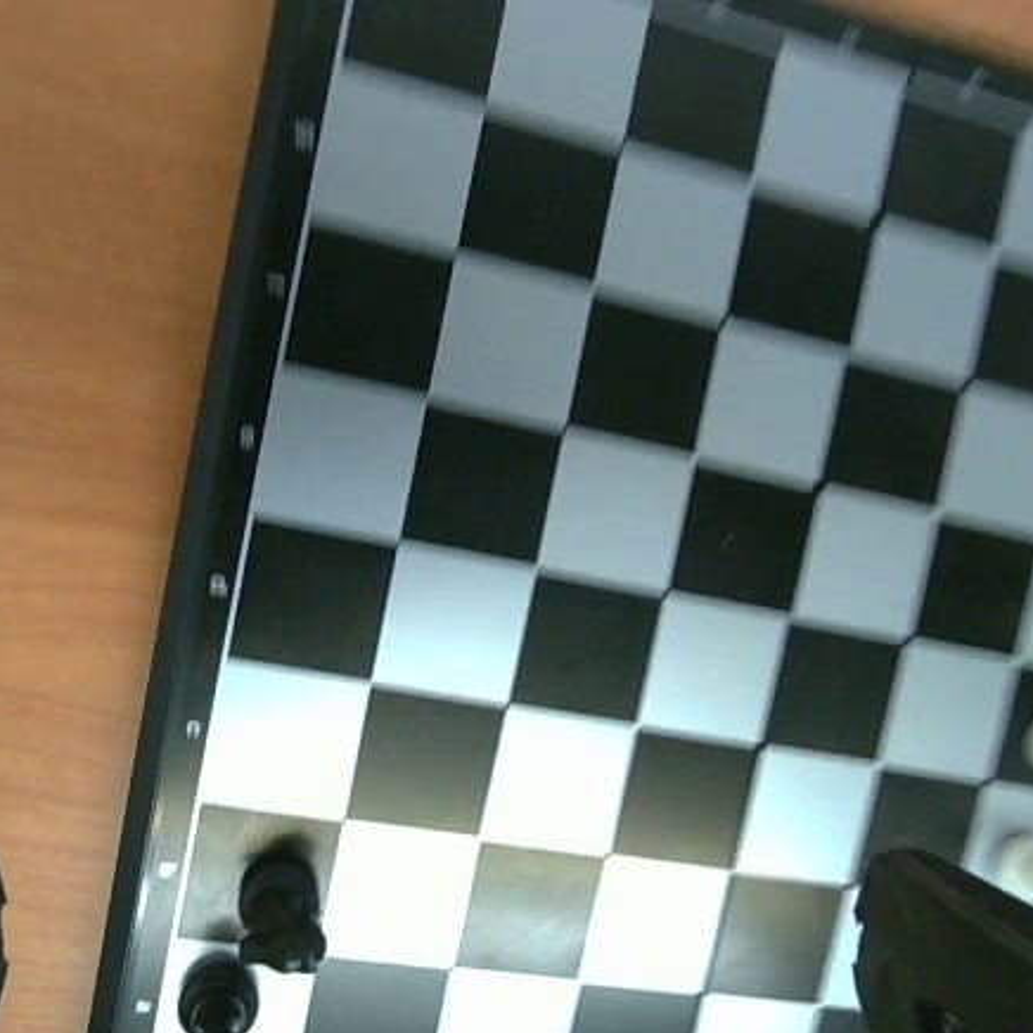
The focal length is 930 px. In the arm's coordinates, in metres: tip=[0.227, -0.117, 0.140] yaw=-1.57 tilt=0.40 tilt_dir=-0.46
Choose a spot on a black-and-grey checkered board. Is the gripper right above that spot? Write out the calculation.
Black-and-grey checkered board: pixel (674, 539)
Where the gripper would land: (338, 694)
Error right in the image ≈ 0.077 m
Error up in the image ≈ 0.034 m
Image right, in the arm's axes = (cos(yaw), sin(yaw)) = (cos(-1.57), sin(-1.57)) = (0.001, -1.000)
Image up, in the arm's axes = (-sin(yaw), cos(yaw)) = (1.000, 0.001)
Move = error right × image right + error up × image up = 0.077 × (0.001, -1.000) + 0.034 × (1.000, 0.001) = (0.034, -0.077) m
Goal = tip + move = (0.227, -0.117) + (0.034, -0.077) = (0.261, -0.194) m
Length of the move = √(0.034² + (-0.077)²) = 0.084 m
Lined up (within 0.02 m)? 0.084 ≥ 0.02, so no
